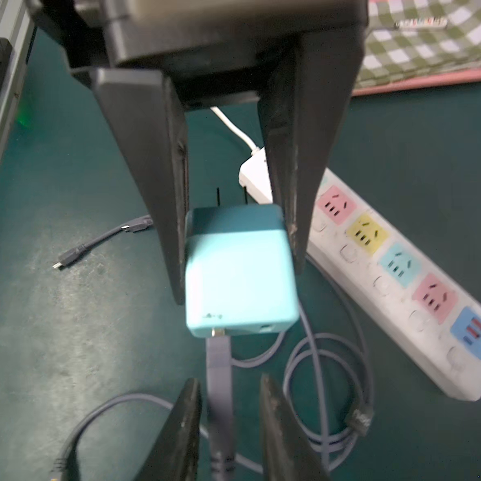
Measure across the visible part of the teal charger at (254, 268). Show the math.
Physical span ~ 3.7 cm
Edge pixels: (185, 273), (293, 266)
Span in the image = sqrt((293 - 185)**2 + (273 - 266)**2) = 108 px
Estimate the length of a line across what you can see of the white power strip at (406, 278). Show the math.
Physical span ~ 8.4 cm
Edge pixels: (372, 317), (426, 257)
Span in the image = sqrt((426 - 372)**2 + (317 - 257)**2) = 81 px
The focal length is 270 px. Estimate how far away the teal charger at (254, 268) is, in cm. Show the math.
Distance = focal length * physical span / span in the image = 270 * 3.7 / 108 = 9.2 cm
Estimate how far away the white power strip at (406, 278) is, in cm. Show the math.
Distance = focal length * physical span / span in the image = 270 * 8.4 / 81 = 28.0 cm
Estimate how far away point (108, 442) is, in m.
0.237
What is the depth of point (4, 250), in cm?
29.5
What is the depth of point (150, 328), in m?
0.274
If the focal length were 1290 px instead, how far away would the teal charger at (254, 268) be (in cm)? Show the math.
Distance = focal length * physical span / span in the image = 1290 * 3.7 / 108 = 44.2 cm
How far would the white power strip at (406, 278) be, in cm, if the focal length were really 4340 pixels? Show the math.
Distance = focal length * physical span / span in the image = 4340 * 8.4 / 81 = 450.1 cm
